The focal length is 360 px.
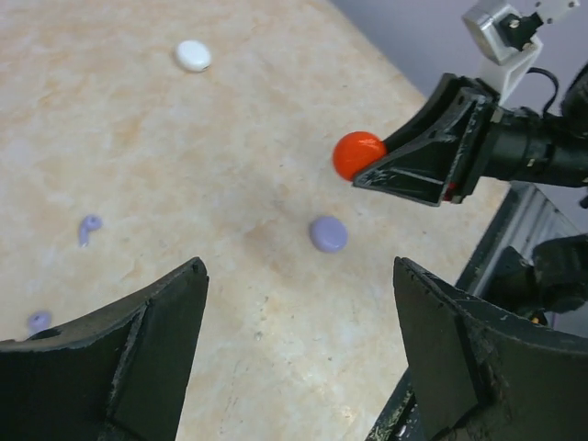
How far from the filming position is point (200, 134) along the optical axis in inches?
18.71

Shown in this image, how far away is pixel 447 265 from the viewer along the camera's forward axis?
0.555 metres

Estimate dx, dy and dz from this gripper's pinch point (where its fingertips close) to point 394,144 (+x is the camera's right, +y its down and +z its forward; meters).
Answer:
(0.087, -0.089, 0.178)

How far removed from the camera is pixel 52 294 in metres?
0.333

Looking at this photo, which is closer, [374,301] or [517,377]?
[517,377]

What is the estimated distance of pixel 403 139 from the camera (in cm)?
32.5

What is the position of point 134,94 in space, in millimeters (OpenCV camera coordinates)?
(-212, -164, 461)

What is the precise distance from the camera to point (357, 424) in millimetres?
397

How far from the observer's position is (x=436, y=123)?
28.9 centimetres

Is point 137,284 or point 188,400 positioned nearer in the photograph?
point 188,400

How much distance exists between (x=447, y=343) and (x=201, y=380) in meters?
0.319

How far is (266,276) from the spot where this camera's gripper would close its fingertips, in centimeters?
28.5

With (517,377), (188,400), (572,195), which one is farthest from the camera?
(572,195)

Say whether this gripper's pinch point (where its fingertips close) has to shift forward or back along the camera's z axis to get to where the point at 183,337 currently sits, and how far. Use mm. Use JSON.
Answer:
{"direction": "back", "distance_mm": 30}

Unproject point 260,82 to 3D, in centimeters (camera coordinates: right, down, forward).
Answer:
(-6.0, -21.8, 56.2)

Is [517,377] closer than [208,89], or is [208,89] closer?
[517,377]

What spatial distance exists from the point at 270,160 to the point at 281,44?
25.3 centimetres

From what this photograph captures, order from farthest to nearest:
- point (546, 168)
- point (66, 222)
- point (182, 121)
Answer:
1. point (182, 121)
2. point (66, 222)
3. point (546, 168)

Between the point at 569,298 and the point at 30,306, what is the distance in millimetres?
607

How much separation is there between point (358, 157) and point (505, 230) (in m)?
0.470

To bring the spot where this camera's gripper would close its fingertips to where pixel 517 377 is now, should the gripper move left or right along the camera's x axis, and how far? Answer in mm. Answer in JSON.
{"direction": "right", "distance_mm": 38}

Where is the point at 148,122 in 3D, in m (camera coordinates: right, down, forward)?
(-0.190, -0.124, 0.451)

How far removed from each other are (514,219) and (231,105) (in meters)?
0.552

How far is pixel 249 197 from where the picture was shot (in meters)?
0.465

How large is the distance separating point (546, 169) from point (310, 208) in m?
0.277

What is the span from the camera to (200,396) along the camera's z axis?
34.7 centimetres

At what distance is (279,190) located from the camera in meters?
0.488
